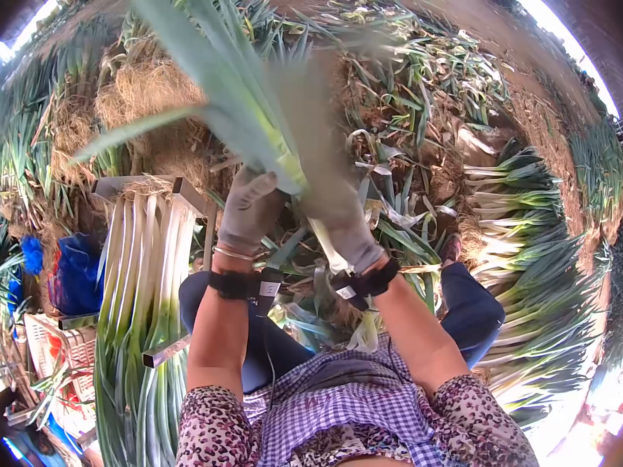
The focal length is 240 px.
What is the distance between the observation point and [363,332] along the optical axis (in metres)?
0.543

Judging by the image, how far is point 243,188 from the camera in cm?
26.8

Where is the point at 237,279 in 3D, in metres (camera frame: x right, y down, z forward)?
(-0.098, 0.060, 0.303)

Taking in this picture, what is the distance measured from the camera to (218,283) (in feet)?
0.953

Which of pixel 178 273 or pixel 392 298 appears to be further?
pixel 178 273

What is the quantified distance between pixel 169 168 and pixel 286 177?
0.583 meters

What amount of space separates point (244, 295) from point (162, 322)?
0.870 feet

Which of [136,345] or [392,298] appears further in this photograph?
[136,345]

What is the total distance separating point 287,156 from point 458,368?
36.0 centimetres

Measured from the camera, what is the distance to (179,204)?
485mm

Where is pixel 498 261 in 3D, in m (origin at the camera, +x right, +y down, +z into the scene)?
(0.838, 0.122, 0.824)

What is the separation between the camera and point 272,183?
10.54 inches

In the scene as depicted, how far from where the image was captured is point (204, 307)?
0.282 m

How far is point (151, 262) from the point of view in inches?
18.36

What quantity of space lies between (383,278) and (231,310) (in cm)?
21.0

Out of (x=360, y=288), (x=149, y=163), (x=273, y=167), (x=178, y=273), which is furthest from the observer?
(x=149, y=163)

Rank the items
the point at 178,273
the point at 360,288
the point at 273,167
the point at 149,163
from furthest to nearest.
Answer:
the point at 149,163 > the point at 178,273 > the point at 360,288 > the point at 273,167

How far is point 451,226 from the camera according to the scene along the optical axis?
0.885m

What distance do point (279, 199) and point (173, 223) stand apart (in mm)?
296

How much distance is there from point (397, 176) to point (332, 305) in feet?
1.838

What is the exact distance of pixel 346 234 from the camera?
0.307 m

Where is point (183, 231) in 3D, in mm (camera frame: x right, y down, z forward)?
(-306, -6, 518)
